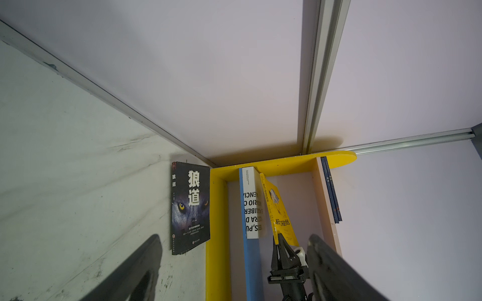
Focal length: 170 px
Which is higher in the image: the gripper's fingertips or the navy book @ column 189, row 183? The navy book @ column 189, row 183.
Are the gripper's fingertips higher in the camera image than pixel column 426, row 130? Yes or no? No.
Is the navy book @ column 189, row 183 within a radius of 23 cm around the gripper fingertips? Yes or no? No.
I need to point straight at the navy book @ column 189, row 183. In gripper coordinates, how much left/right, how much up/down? Left 12.5 cm; down 20.9 cm.
